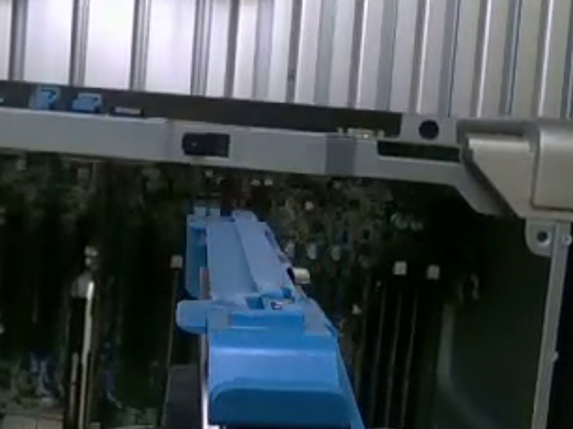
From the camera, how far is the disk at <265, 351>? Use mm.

120 mm

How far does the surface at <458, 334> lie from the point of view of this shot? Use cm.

47.4 cm

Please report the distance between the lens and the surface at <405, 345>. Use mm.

488 mm

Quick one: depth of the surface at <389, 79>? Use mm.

478 mm

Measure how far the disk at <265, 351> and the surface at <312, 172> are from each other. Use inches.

7.7 in

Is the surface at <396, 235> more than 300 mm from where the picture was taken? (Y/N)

Y

